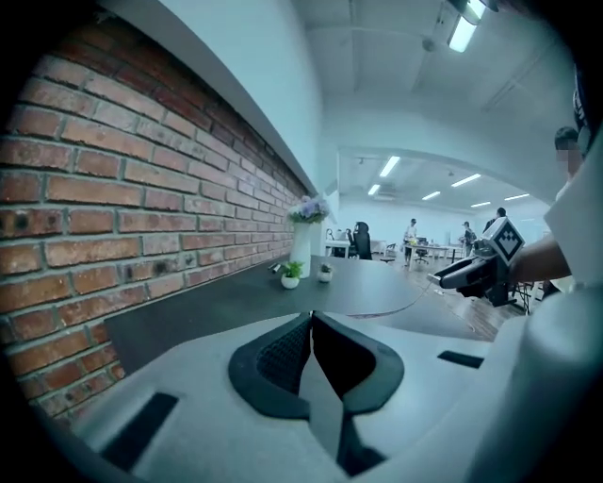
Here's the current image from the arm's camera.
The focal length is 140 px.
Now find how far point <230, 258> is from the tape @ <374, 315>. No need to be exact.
About 56 centimeters.
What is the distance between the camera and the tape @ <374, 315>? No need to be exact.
About 32 centimeters.
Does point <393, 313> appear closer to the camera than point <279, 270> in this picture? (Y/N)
Y.
